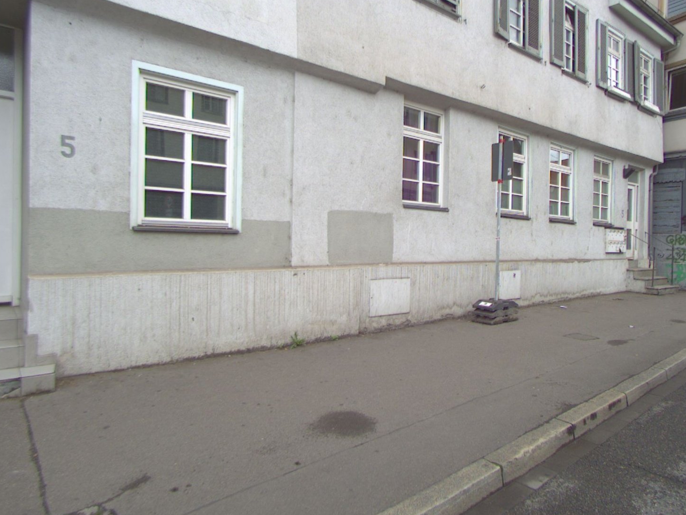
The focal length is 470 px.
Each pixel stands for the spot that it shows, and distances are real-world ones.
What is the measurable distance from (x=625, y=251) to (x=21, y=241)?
42.9 feet

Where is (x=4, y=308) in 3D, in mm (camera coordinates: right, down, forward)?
(-3474, 497, 5022)

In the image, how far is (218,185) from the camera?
18.5 ft

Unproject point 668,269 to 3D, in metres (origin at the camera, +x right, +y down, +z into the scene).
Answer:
(9.79, 0.33, 13.67)

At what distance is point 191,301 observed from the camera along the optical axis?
17.0 feet

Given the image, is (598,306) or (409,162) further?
(598,306)

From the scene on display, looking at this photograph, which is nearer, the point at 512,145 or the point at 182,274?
the point at 182,274

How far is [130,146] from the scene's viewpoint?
495 centimetres

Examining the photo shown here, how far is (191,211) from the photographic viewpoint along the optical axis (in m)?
5.40

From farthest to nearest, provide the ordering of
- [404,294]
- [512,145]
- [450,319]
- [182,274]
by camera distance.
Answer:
[512,145] > [450,319] > [404,294] > [182,274]

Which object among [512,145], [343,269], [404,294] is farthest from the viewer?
[512,145]

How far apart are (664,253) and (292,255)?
1286 centimetres

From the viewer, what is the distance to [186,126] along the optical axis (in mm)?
5342

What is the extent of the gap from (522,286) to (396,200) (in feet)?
12.0

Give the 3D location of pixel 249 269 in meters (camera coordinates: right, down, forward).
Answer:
(-1.10, 0.13, 5.63)

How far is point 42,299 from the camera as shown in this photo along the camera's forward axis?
4.39 metres

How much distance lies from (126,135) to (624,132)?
37.8 ft

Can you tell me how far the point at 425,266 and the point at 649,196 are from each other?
9.61m

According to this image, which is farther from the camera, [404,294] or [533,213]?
[533,213]

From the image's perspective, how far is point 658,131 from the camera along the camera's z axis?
12.7 metres

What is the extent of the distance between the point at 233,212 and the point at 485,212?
4.86m

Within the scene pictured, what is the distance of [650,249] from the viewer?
1319 cm

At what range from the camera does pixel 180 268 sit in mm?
5272
